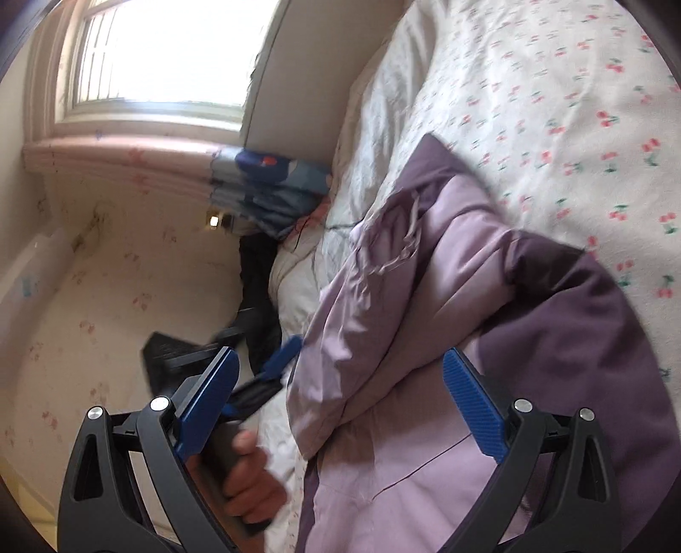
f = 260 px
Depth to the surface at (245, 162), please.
around 82.2 cm
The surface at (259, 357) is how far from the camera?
around 90.1 cm
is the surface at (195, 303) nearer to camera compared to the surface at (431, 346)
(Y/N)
N
